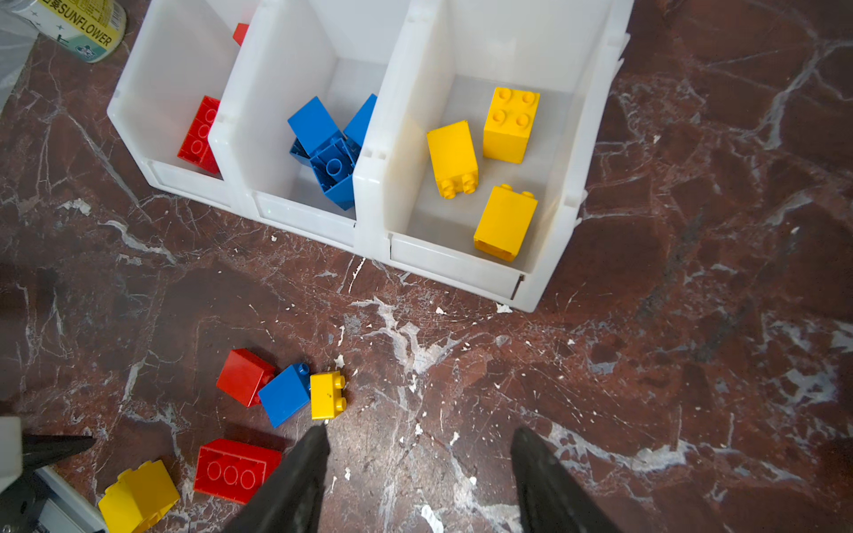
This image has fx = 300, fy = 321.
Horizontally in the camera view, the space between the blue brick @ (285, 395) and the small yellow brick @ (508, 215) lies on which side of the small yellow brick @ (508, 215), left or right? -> Left
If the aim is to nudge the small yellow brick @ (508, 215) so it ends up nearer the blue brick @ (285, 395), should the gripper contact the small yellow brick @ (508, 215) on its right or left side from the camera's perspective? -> Right
